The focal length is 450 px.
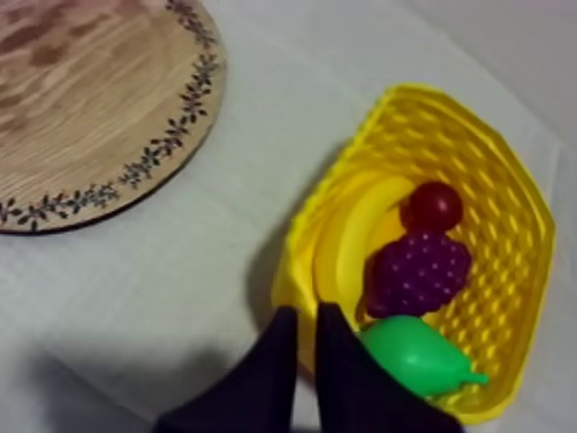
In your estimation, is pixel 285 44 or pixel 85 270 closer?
pixel 85 270

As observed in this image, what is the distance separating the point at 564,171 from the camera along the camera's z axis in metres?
0.504

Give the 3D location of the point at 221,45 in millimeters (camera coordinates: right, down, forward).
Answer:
(-62, -153, 378)

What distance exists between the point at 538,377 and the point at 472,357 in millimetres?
141

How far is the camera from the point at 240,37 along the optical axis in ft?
1.337

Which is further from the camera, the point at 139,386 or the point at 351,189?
the point at 351,189

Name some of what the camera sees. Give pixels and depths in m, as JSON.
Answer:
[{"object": "small red fruit", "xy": [434, 205], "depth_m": 0.352}, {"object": "banana", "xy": [357, 230], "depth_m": 0.355}, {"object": "pear", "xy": [420, 356], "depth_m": 0.270}]

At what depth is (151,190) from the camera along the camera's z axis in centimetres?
30.9

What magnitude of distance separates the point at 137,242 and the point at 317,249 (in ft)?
0.432

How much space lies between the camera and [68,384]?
0.250m

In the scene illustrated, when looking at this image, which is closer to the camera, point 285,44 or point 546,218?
point 546,218

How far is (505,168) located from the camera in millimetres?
329

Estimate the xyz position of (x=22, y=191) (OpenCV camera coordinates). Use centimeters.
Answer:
(-19.0, -1.8, 27.9)

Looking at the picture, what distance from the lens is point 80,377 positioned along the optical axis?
0.834 feet

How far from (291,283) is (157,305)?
0.400 ft

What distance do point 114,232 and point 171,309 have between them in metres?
0.068

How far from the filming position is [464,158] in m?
0.348

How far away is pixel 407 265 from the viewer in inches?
12.48
